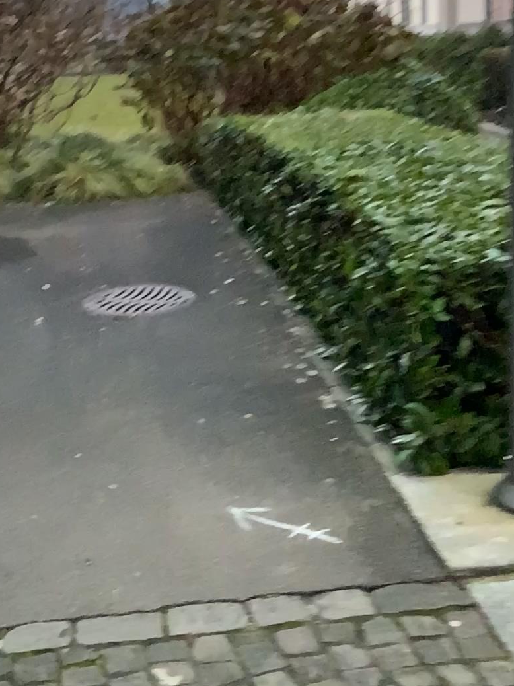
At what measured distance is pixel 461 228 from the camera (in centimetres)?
380

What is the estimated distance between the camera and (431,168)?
463cm

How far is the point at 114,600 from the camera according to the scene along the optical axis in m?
2.82

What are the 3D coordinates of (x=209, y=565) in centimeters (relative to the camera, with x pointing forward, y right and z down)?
(297, -13, 61)

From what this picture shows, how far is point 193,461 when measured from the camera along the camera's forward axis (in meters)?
3.62

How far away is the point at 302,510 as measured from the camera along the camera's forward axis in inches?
128

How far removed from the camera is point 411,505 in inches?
128

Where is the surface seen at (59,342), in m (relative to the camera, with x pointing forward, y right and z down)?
(4.93, -0.92, 0.00)

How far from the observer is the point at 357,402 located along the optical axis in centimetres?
402

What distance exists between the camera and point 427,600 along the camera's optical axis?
2.81 m

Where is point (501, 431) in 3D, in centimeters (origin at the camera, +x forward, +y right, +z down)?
(348, 78, 28)

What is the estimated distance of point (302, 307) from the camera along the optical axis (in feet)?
16.1
